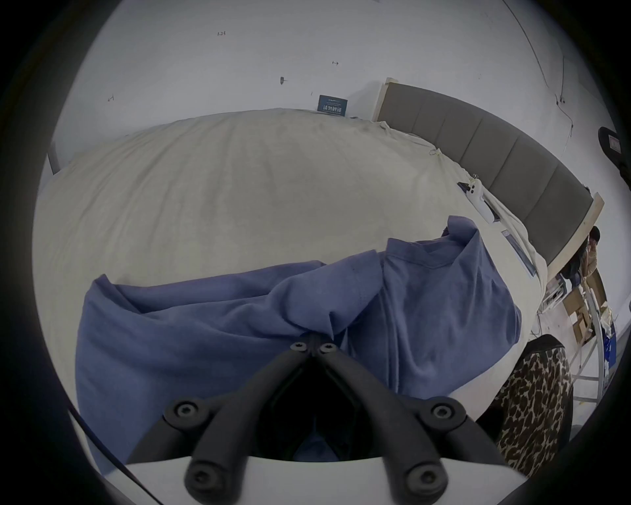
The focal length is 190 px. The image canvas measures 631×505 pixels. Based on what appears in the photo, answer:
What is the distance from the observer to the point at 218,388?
0.09m

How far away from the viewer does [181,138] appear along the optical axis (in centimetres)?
33.0

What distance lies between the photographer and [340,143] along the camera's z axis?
407 millimetres

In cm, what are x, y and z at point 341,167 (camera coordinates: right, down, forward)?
(4.5, -15.3, 30.9)

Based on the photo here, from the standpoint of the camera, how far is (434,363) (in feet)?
0.36

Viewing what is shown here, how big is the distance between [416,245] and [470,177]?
0.58 meters

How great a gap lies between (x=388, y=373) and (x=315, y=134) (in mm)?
512

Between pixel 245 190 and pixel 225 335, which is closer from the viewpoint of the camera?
pixel 225 335

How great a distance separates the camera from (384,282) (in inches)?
5.59

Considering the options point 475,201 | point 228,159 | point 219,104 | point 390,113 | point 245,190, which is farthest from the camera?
point 390,113

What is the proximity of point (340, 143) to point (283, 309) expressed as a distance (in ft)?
1.43

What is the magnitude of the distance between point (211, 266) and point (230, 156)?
0.753 ft

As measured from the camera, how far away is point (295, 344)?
93mm

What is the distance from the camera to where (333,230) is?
20.1 cm

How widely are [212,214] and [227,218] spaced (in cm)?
2.0

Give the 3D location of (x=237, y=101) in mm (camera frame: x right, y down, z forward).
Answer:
(-401, -772, 684)

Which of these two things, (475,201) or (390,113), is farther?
(390,113)

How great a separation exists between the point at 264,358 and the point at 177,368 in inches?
2.45

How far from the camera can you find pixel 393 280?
0.14 meters

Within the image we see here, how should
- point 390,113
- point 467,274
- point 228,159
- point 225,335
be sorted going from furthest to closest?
point 390,113, point 228,159, point 467,274, point 225,335

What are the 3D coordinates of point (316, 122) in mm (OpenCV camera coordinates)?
(4, -460, 553)

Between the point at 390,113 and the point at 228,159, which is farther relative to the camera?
the point at 390,113

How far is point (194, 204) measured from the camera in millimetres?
188
